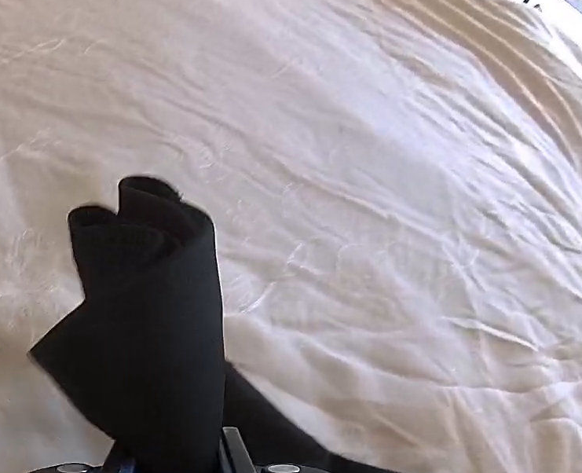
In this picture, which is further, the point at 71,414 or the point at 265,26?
the point at 265,26

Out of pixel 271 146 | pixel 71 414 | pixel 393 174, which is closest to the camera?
pixel 71 414

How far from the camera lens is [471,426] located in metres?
0.384

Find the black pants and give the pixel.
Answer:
(154, 318)

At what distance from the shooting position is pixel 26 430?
0.244 meters

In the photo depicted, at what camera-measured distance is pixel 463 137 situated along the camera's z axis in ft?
2.514

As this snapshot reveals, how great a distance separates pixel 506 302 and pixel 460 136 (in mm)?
318

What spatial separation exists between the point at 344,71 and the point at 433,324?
15.70 inches

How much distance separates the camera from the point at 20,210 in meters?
0.331

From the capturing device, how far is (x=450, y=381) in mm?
404

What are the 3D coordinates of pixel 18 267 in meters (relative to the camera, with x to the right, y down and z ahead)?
(-0.152, 0.015, 0.303)

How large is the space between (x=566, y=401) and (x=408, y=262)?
19.5 cm

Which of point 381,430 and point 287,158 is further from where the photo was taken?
point 287,158

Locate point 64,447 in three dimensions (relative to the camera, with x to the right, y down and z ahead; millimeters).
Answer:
(-105, 99, 248)

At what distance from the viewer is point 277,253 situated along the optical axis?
41.3cm

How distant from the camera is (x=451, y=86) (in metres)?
0.895

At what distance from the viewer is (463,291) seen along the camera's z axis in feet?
1.618

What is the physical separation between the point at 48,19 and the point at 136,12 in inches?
4.20
